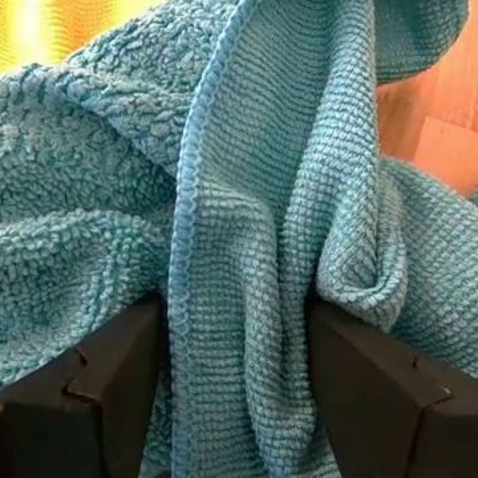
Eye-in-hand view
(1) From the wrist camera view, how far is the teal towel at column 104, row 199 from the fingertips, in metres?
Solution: Close to 0.045 metres.
